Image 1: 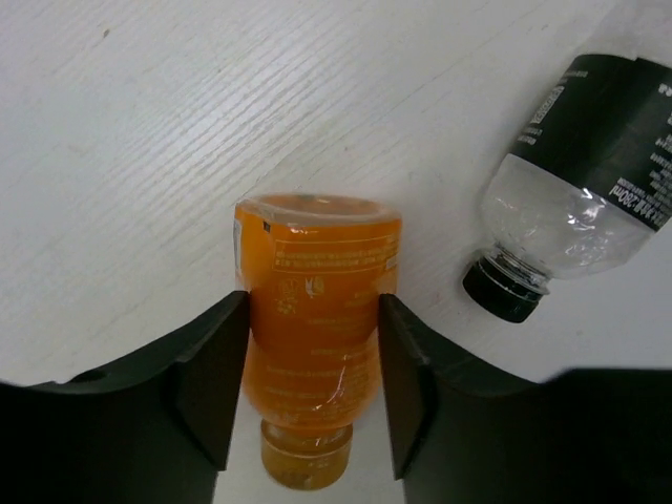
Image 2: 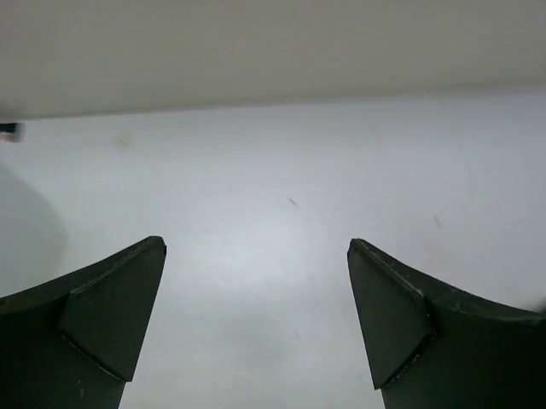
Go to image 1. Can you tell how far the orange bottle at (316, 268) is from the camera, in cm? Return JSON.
{"estimate_cm": 13.1}
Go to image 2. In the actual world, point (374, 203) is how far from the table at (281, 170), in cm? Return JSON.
{"estimate_cm": 13.6}
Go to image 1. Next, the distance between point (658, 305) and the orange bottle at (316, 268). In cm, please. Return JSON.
{"estimate_cm": 18.8}
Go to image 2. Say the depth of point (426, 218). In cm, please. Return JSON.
{"estimate_cm": 46.0}
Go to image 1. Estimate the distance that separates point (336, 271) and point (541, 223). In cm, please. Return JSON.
{"estimate_cm": 8.9}
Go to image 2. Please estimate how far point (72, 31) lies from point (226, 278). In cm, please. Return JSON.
{"estimate_cm": 33.7}
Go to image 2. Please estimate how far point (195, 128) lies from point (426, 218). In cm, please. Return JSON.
{"estimate_cm": 35.2}
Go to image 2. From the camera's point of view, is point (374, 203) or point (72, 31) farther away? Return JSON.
{"estimate": "point (374, 203)"}
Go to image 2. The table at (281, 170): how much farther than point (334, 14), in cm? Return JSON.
{"estimate_cm": 9.2}
